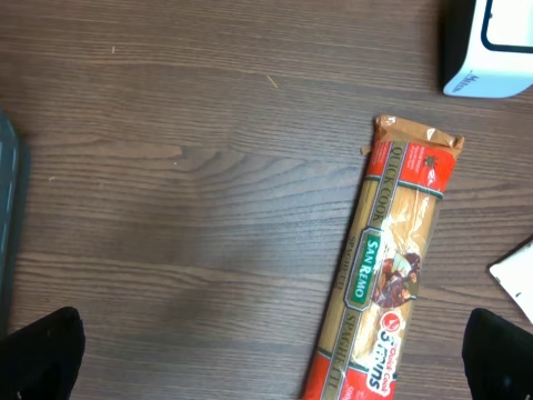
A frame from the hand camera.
Move the end effector until it points at the white barcode scanner — how far in each direction, sideways and vertical? [centimetres]
22.1 cm right and 6.7 cm up
Which way is the packet at (x=414, y=150) from the fingertips, left or right, and how far? [centimetres]
14.5 cm right
How much more must the gripper move forward for its fingers to be level with the white barcode scanner? [centimetres]
31.2 cm
How far should the end effector advance along its axis to be level with the packet at (x=414, y=150)? [centimetres]
27.5 cm
